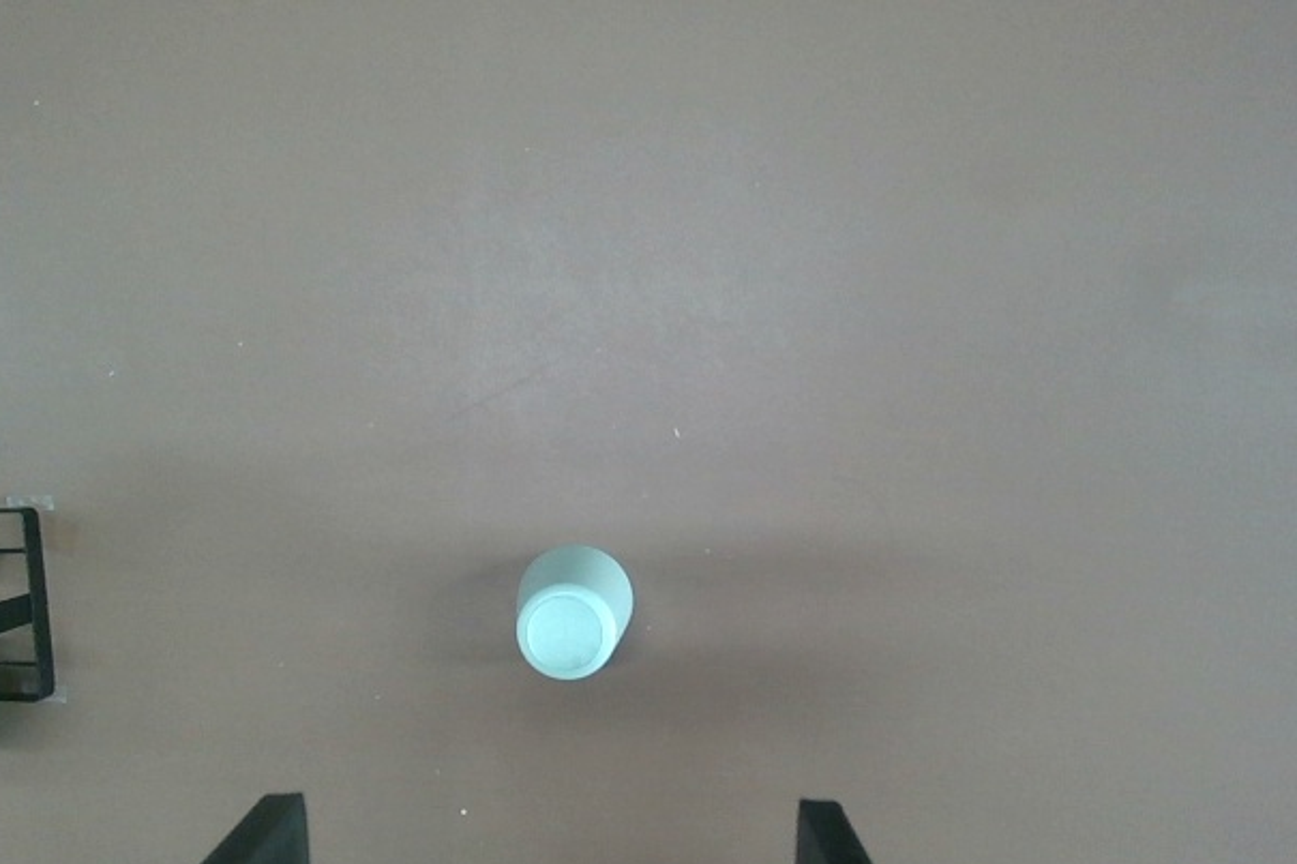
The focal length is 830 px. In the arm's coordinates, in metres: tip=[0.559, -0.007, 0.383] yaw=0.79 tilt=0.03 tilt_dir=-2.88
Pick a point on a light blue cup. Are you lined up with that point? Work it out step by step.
Light blue cup: pixel (575, 599)
Where the gripper would land: (609, 549)
Gap right in the image ~ -0.016 m
Gap up in the image ~ -0.016 m
Image right, in the arm's axes = (cos(yaw), sin(yaw)) = (cos(0.79), sin(0.79)) = (0.704, 0.710)
Image up, in the arm's axes = (-sin(yaw), cos(yaw)) = (-0.710, 0.704)
Move = gap right * image right + gap up * image up = -0.016 * (0.704, 0.710) + (-0.016) * (-0.710, 0.704) = (0.000, -0.023) m
Target = tip + move = (0.559, -0.007) + (0.000, -0.023) = (0.559, -0.030) m
Distance to move = sqrt(0.000**2 + (-0.023)**2) = 0.023 m
Lined up (within 0.02 m)? 0.023 >= 0.02, so no
